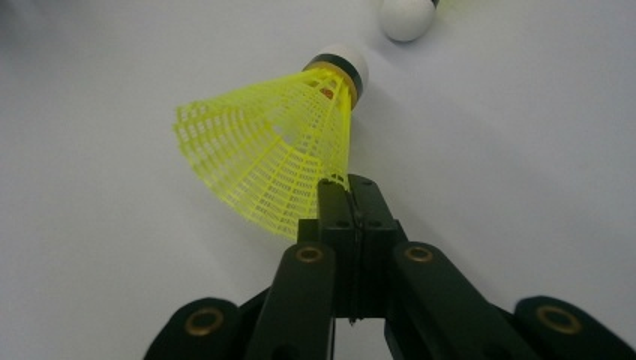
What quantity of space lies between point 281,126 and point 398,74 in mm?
88

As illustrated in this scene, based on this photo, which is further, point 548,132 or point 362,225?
point 548,132

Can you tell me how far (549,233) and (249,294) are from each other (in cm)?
13.2

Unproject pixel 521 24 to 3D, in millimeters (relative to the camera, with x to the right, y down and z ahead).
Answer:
(111, -85, 176)

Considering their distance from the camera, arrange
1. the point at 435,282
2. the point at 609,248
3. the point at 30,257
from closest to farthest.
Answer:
the point at 435,282 → the point at 609,248 → the point at 30,257

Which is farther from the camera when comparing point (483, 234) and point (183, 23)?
point (183, 23)

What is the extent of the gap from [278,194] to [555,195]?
123mm

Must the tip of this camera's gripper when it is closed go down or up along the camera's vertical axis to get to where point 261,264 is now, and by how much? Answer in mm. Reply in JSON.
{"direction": "down", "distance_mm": 31}

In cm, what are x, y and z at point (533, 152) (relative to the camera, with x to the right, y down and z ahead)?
(10.1, -1.3, 15.2)

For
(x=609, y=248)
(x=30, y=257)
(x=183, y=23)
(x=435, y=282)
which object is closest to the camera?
(x=435, y=282)

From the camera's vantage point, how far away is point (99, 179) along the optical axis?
168mm

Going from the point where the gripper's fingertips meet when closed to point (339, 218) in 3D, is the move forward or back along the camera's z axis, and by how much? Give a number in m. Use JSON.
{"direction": "back", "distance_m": 0.033}

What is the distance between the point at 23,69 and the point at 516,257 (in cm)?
29.0

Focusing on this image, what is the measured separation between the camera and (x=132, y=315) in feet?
0.47

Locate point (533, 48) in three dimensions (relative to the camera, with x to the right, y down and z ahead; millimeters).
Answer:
(114, -69, 170)

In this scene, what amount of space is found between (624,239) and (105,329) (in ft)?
0.74

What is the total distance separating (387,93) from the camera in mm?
169

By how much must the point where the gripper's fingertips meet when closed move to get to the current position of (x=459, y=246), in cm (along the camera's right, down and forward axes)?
(5.3, 2.2, 2.8)

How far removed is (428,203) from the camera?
5.83 inches

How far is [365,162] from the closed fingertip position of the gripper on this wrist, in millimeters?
50

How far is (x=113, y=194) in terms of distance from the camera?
0.16 metres

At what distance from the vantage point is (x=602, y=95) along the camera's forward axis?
0.16 meters

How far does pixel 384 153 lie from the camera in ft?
0.52

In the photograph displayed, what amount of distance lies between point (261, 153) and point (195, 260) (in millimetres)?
68

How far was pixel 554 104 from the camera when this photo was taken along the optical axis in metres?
0.16

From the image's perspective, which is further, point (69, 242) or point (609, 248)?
point (69, 242)

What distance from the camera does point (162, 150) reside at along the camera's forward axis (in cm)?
17.0
